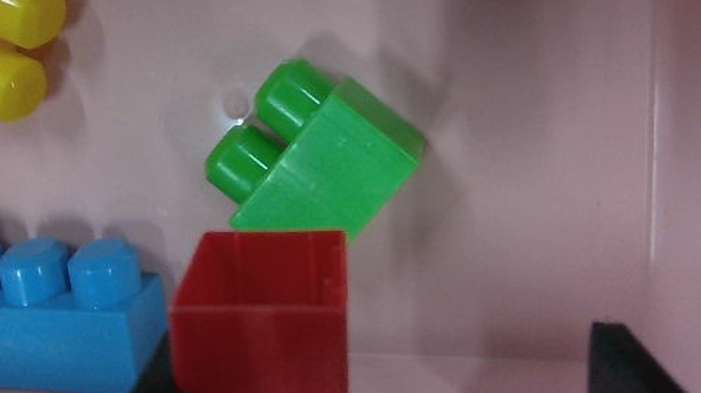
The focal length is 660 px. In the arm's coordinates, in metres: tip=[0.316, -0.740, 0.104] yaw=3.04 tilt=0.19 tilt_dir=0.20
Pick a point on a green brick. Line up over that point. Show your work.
Green brick: at (344, 153)
Going straight down, the gripper lands at: (419, 208)
Offset right in the picture: about -0.022 m
Offset up in the picture: about 0.031 m
Picture right, in the arm's axes = (cos(yaw), sin(yaw)) = (cos(3.04), sin(3.04)) = (-0.995, 0.101)
Picture up, in the arm's axes = (-sin(yaw), cos(yaw)) = (-0.101, -0.995)
Move = offset right * picture right + offset up * picture up = -0.022 * (-0.995, 0.101) + 0.031 * (-0.101, -0.995) = (0.019, -0.033) m
Target = tip + move = (0.316, -0.740) + (0.019, -0.033) = (0.335, -0.773) m
Length of the move = sqrt(0.019^2 + (-0.033)^2) = 0.038 m
Lined up to begin with (within 0.02 m)? 0.038 >= 0.02, so no
